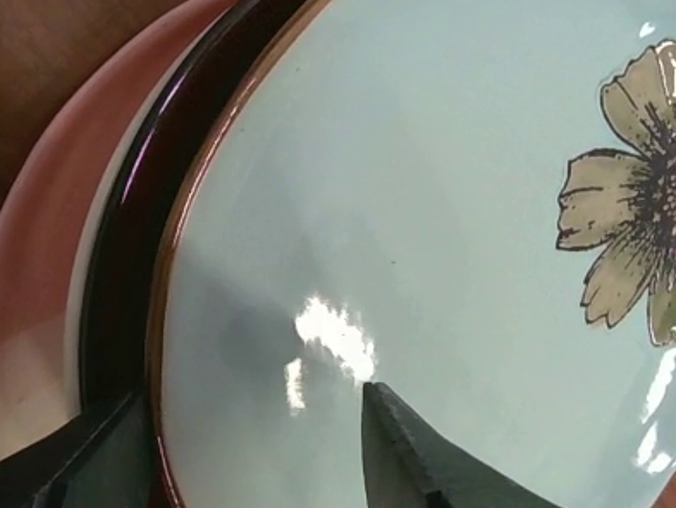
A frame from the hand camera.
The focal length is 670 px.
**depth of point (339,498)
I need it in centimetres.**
15.2 centimetres

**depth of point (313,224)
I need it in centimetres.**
13.4 centimetres

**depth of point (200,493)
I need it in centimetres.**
13.0 centimetres

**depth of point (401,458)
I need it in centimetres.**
9.7 centimetres

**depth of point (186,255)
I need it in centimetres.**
11.8 centimetres

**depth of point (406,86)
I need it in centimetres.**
13.6 centimetres

